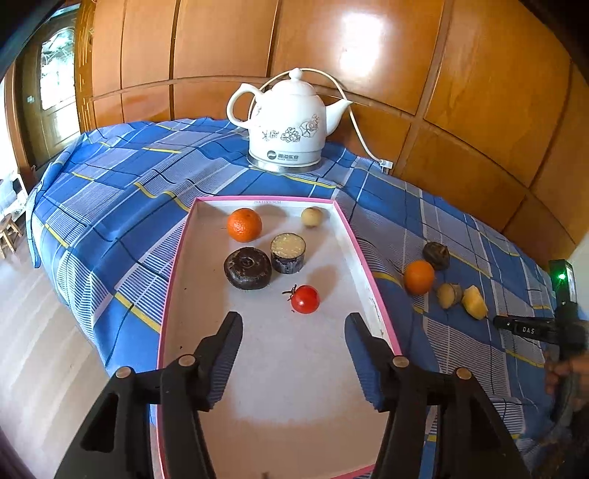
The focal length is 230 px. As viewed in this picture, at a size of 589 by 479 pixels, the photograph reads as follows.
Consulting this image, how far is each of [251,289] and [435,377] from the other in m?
0.17

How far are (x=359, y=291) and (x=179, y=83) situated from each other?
809mm

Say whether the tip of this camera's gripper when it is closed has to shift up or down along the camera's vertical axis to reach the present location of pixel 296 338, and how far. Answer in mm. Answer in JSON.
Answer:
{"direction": "down", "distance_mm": 37}

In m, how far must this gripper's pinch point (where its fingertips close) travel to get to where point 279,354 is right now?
0.07

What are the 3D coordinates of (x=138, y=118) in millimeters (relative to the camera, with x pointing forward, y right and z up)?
(652, -649, 586)

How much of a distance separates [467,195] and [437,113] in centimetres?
22.9

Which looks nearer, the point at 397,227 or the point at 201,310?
the point at 201,310

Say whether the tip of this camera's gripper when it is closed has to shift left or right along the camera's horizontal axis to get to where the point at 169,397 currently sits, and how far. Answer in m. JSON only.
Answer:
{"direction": "left", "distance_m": 0.038}

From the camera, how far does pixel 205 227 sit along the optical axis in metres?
0.27

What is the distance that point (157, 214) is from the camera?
25.9cm

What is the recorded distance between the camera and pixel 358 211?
0.34 metres

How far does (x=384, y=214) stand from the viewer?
35.2cm

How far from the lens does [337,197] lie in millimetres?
336

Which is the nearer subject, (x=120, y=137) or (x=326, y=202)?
(x=326, y=202)

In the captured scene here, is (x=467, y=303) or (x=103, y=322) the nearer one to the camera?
(x=103, y=322)

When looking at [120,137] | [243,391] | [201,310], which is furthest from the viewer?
[120,137]

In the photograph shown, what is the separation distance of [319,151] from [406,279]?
29.3 centimetres

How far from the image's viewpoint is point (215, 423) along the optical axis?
0.13 metres

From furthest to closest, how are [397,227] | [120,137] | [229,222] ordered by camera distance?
[120,137] → [397,227] → [229,222]

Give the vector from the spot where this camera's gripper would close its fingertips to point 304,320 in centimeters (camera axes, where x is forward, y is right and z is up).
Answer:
(7.4, 1.2, -2.4)

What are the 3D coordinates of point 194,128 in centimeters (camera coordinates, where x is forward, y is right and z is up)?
(54.7, -29.1, 38.2)

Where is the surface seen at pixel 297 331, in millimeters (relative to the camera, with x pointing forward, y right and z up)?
(196, 4, -67)

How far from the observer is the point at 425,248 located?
298 millimetres

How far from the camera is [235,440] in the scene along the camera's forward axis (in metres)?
0.12

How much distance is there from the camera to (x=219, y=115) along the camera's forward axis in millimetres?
574

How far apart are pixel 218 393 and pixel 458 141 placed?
61.5 cm

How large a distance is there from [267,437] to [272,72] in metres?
0.69
